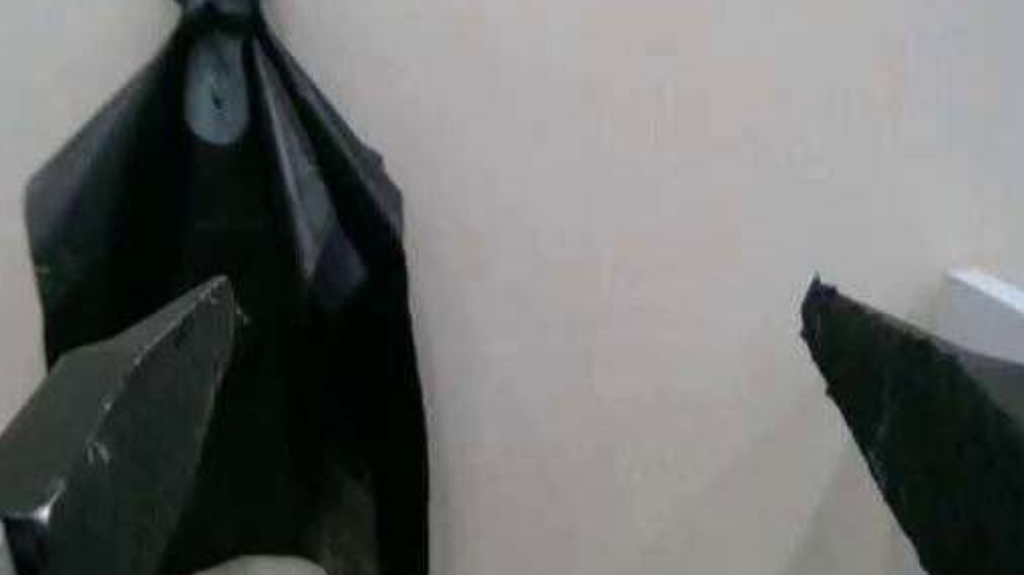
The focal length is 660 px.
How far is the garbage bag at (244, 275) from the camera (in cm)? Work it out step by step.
Real size ≈ 25.1 cm
Opposite edges: (40, 297), (404, 259)
Size in the image = √((404 − 40)² + (297 − 259)²) = 366 px
Distance from the camera = focal length × real size / size in the image = 660 × 25.1 / 366 = 45.3 cm
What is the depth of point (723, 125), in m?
0.490
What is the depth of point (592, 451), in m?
0.552
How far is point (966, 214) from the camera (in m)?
0.494
